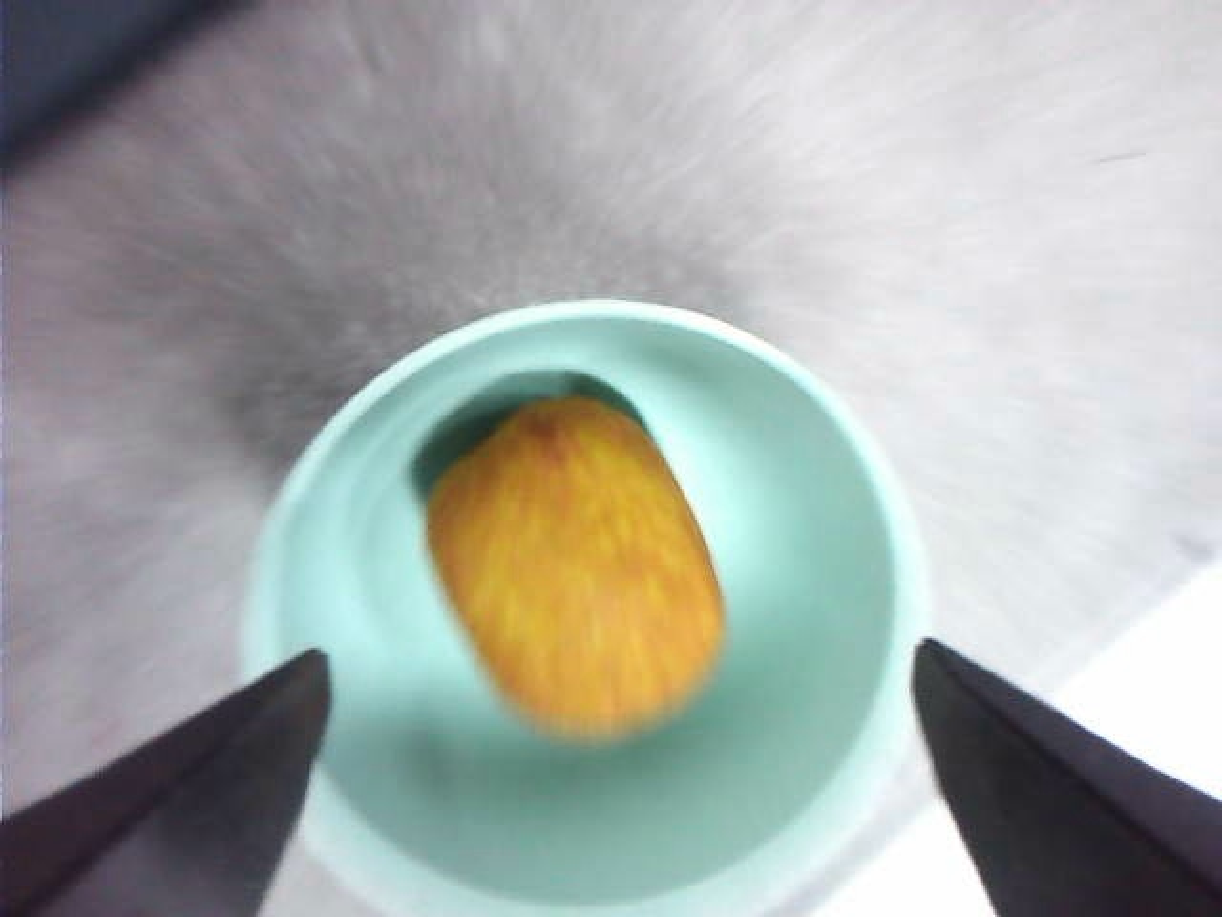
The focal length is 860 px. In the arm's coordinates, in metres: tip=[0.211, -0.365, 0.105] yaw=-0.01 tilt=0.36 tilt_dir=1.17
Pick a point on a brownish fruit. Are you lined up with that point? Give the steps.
Brownish fruit: pixel (566, 545)
Going straight down, the gripper lands at: (598, 606)
Gap right in the image: about -0.006 m
Gap up in the image: about 0.012 m
Image right, in the arm's axes = (cos(yaw), sin(yaw)) = (cos(-0.01), sin(-0.01)) = (1.000, -0.010)
Image up, in the arm's axes = (-sin(yaw), cos(yaw)) = (0.010, 1.000)
Move = gap right * image right + gap up * image up = -0.006 * (1.000, -0.010) + 0.012 * (0.010, 1.000) = (-0.006, 0.012) m
Goal = tip + move = (0.211, -0.365) + (-0.006, 0.012) = (0.205, -0.353) m
Distance to move = sqrt((-0.006)^2 + 0.012^2) = 0.013 m
Lined up (within 0.02 m)? 0.013 < 0.02, so yes
